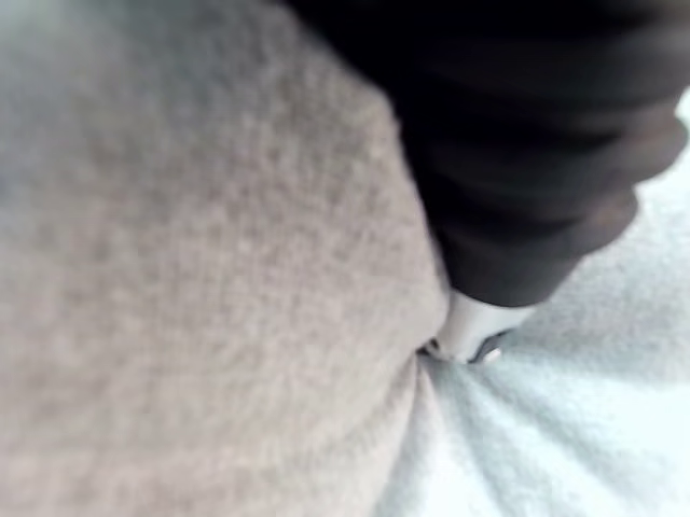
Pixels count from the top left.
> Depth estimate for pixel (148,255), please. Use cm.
About 6.5 centimeters.
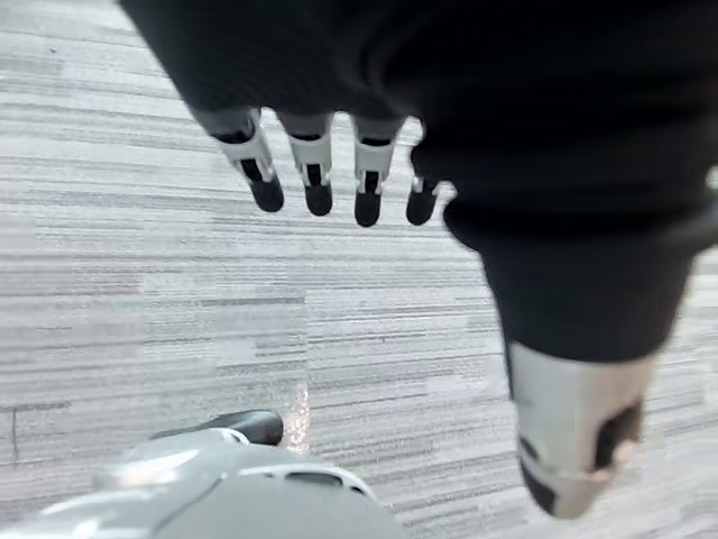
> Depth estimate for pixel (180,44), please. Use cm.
About 6.0 centimeters.
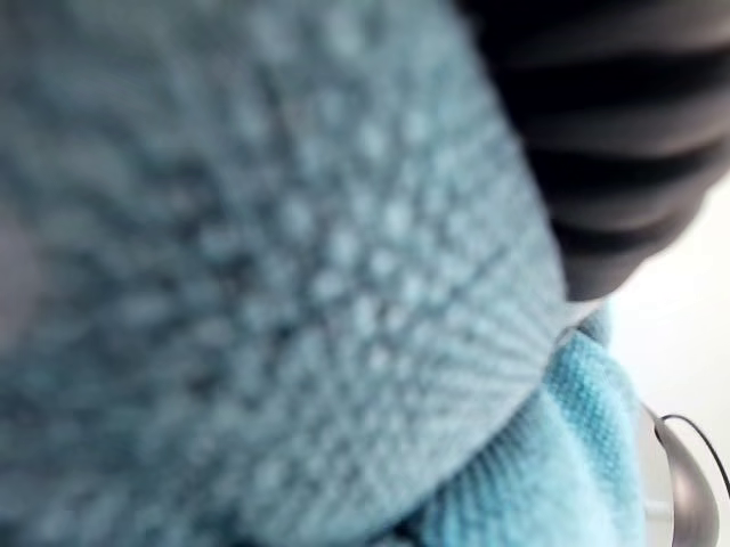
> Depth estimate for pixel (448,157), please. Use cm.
About 4.1 centimeters.
